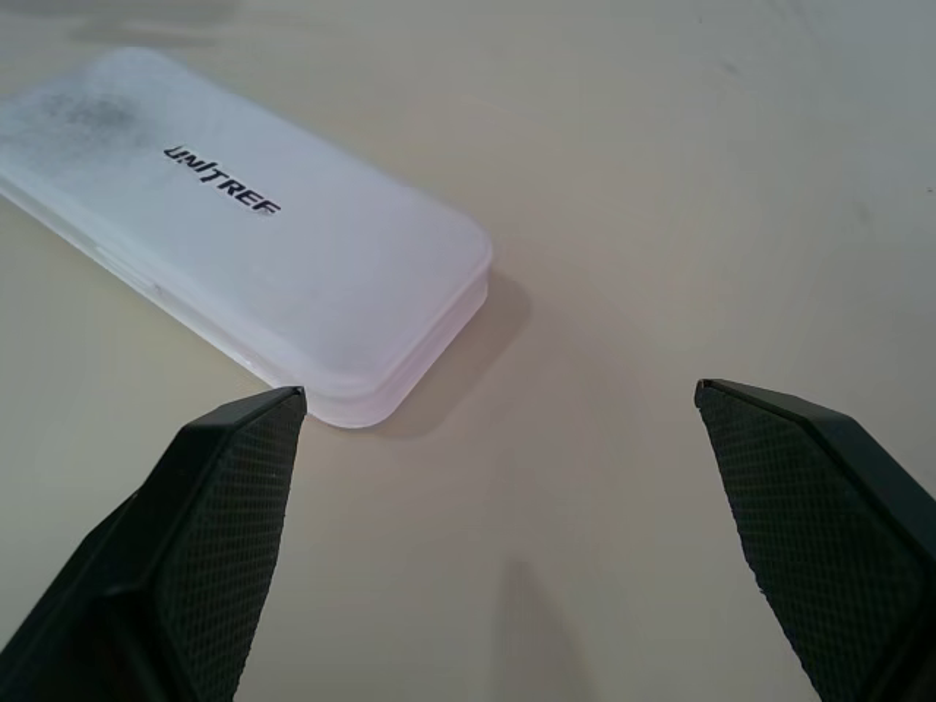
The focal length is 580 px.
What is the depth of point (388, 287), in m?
0.168
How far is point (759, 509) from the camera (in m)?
0.083
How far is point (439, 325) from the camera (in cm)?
16.8
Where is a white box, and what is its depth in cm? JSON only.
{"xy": [329, 277], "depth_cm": 16.8}
